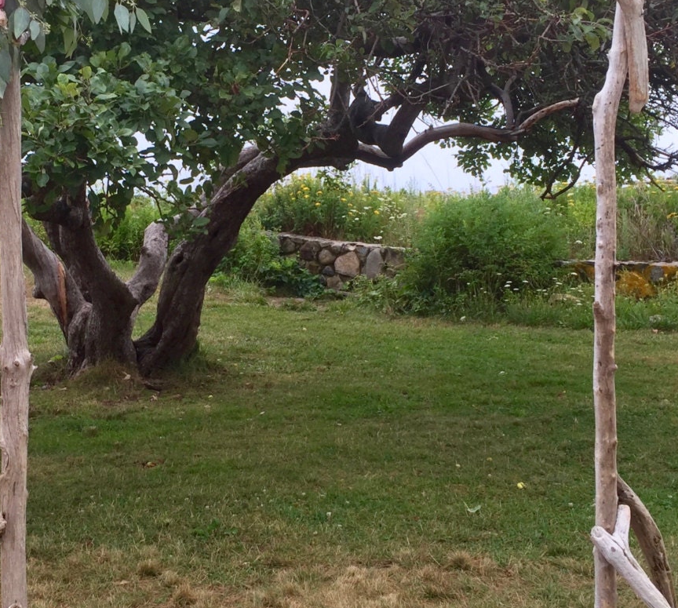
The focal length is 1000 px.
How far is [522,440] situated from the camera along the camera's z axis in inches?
259

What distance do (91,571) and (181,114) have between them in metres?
2.06

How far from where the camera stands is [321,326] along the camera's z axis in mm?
10726

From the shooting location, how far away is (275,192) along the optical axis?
1427cm

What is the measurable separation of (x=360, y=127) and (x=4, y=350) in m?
4.60

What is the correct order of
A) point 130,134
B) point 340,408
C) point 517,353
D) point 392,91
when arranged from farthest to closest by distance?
point 517,353
point 340,408
point 392,91
point 130,134

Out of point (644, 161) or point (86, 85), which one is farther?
point (644, 161)

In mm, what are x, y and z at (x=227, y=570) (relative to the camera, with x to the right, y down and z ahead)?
(-496, 1193, 4498)

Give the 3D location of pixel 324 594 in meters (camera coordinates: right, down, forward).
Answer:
(-0.06, 1.22, 4.22)

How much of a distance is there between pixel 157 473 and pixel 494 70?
3186mm

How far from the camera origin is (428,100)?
6.87m

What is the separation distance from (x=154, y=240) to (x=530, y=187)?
631 cm

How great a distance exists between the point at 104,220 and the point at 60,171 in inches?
38.8

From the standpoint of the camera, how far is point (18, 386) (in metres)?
2.72

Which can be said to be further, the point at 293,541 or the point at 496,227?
the point at 496,227

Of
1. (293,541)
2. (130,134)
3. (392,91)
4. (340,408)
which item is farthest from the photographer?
(340,408)

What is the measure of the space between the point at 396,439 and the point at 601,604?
3.53 metres

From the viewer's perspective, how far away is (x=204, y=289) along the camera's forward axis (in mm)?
7997

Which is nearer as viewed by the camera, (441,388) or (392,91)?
(392,91)

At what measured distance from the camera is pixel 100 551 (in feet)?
15.4

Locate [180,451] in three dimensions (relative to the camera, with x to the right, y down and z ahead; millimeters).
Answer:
(-984, 917, 6247)

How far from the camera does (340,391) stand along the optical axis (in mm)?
7872

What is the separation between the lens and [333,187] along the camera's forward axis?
1298 cm
